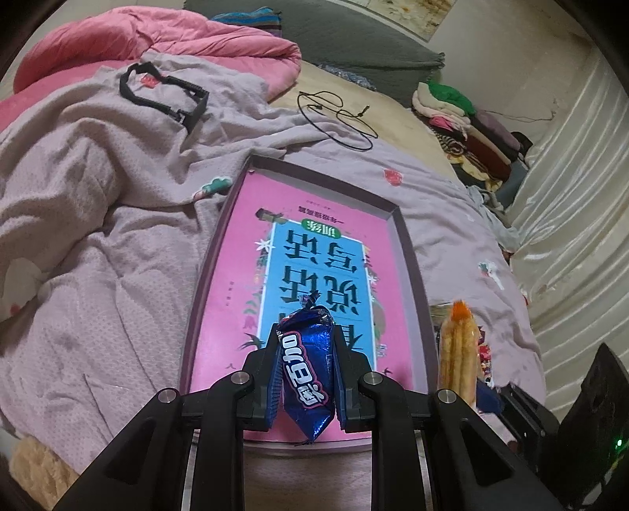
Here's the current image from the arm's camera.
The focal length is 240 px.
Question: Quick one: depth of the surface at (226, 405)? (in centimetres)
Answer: 6.3

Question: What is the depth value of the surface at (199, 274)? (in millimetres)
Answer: 171

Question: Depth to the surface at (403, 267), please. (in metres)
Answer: 0.297

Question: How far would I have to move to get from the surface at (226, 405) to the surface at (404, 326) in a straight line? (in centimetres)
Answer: 23.7

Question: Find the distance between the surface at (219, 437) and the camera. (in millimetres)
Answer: 50

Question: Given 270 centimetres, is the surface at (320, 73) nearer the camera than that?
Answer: Yes

